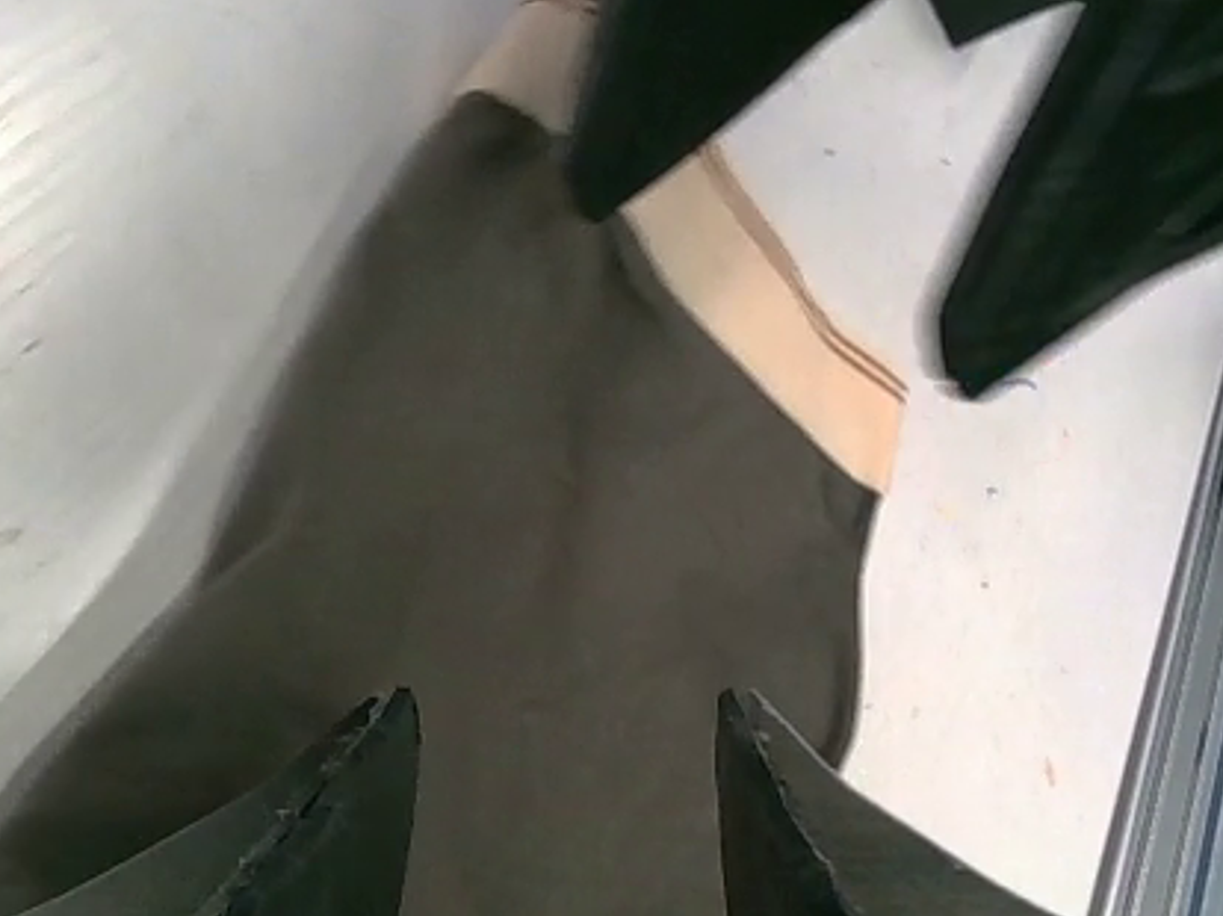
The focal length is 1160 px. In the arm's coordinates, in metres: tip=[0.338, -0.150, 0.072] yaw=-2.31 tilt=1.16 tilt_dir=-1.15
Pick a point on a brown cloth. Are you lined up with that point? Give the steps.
Brown cloth: at (539, 506)
Spot straight below the gripper: (315, 703)
Offset right in the image ≈ 0.044 m
Offset up in the image ≈ 0.039 m
Image right, in the arm's axes = (cos(yaw), sin(yaw)) = (cos(-2.31), sin(-2.31)) = (-0.674, -0.739)
Image up, in the arm's axes = (-sin(yaw), cos(yaw)) = (0.739, -0.674)
Move = offset right × image right + offset up × image up = 0.044 × (-0.674, -0.739) + 0.039 × (0.739, -0.674) = (-0.001, -0.059) m
Target = tip + move = (0.338, -0.150) + (-0.001, -0.059) = (0.337, -0.209) m
Length of the move = √((-0.001)² + (-0.059)²) = 0.059 m
Lined up (within 0.02 m)? 0.059 ≥ 0.02, so no
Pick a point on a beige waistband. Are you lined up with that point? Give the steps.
Beige waistband: at (704, 229)
Spot straight below the gripper: (315, 703)
Offset right in the image ≈ 0.093 m
Offset up in the image ≈ 0.112 m
Image right, in the arm's axes = (cos(yaw), sin(yaw)) = (cos(-2.31), sin(-2.31)) = (-0.674, -0.739)
Image up, in the arm's axes = (-sin(yaw), cos(yaw)) = (0.739, -0.674)
Move = offset right × image right + offset up × image up = 0.093 × (-0.674, -0.739) + 0.112 × (0.739, -0.674) = (0.020, -0.144) m
Target = tip + move = (0.338, -0.150) + (0.020, -0.144) = (0.358, -0.294) m
Length of the move = √(0.020² + (-0.144)²) = 0.145 m
Lined up (within 0.02 m)? 0.145 ≥ 0.02, so no
